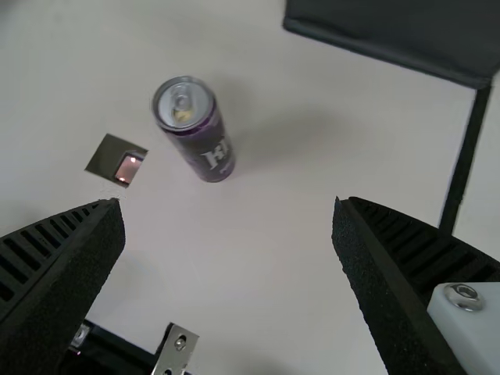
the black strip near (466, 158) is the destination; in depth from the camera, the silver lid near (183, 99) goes farther
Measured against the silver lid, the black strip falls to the right in the image.
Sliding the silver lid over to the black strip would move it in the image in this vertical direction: down.
